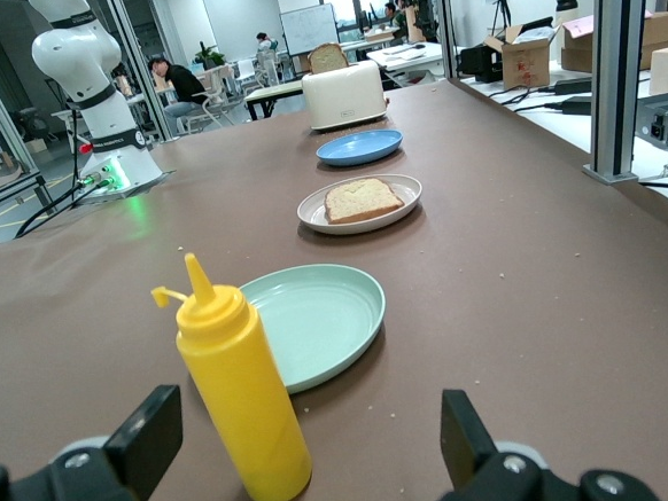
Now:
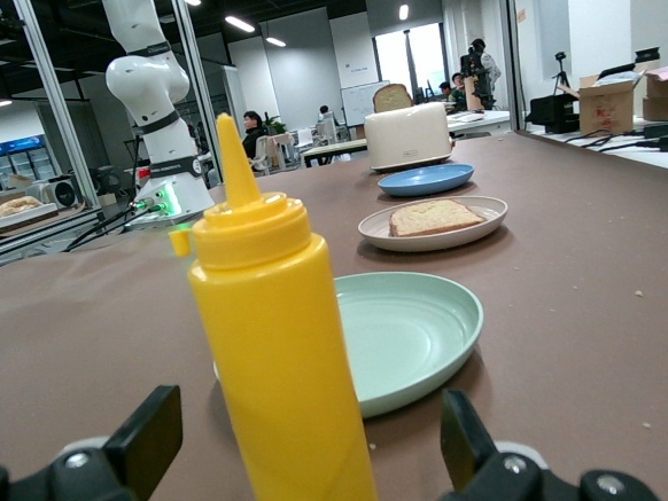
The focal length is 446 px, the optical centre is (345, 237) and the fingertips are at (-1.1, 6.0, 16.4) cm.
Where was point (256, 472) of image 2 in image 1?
[229, 446]
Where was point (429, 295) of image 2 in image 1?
[350, 283]
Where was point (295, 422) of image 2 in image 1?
[250, 419]
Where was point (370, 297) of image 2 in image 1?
[306, 285]
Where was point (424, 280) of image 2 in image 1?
[346, 271]
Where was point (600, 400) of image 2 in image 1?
[456, 366]
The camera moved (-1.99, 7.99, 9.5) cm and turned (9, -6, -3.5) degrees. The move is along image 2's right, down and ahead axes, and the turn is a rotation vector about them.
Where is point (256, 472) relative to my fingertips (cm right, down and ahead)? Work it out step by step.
In image 1: (229, 446)
Lens distortion: small
Without the rotation = (229, 446) rotated by (-9, 6, 3.5) degrees = (254, 526)
Shift in y = 526 - 472 = 54 px
Pixels from centre = 526 - 237 = 289 px
Depth = (focal length * move down - pixels from centre * move ahead) / shift = (446 * 7.99 - 289 * 9.5) / 54 = (3563.54 - 2745.5) / 54 = 818.04 / 54 = 15.1 cm
Right of the camera = (x - centre x) * depth / focal length = (256 - 345) * 15.1 / 446 = -3.0 cm
Down from the camera = (y - centre y) * depth / focal length = (472 - 237) * 15.1 / 446 = 8.0 cm
From the fingertips = (right, down, depth) - fingertips = (-3.0, 8.0, 15.1) - (-1.1, 6.0, 16.4) = (-1.9, 2.0, -1.3) cm
Would the fingertips close on that exact spot? no
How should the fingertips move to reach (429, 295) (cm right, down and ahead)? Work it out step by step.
In image 1: (350, 283)
Lens distortion: small
Without the rotation = (350, 283) rotated by (-9, 6, 3.5) degrees = (393, 358)
Shift in y = 358 - 295 = 63 px
Pixels from centre = 358 - 237 = 121 px
Depth = (focal length * move down - pixels from centre * move ahead) / shift = (446 * 7.99 - 121 * 9.5) / 63 = (3563.54 - 1149.5) / 63 = 2414.04 / 63 = 38.3 cm
Right of the camera = (x - centre x) * depth / focal length = (429 - 345) * 38.3 / 446 = 7.2 cm
Down from the camera = (y - centre y) * depth / focal length = (295 - 237) * 38.3 / 446 = 5.0 cm
From the fingertips = (right, down, depth) - fingertips = (7.2, 5.0, 38.3) - (-1.1, 6.0, 16.4) = (8.3, -1.0, 21.9) cm
Would the fingertips close on that exact spot? no
